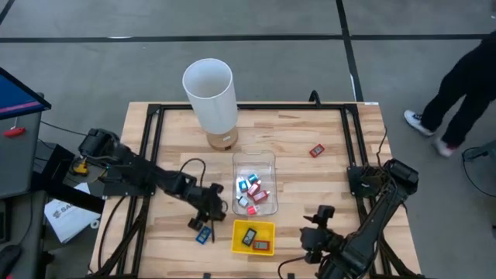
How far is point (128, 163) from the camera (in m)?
0.680
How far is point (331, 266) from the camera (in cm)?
64.0
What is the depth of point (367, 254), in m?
0.573
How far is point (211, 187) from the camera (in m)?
0.918
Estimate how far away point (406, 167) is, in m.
0.645
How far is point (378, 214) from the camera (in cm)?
59.0
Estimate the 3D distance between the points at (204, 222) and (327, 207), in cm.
42.0
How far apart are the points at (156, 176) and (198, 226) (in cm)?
24.0
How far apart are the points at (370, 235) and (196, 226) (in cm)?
53.5
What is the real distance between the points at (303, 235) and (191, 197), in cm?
35.8
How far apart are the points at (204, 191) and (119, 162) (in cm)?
25.2
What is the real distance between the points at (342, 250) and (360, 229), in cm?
7.1
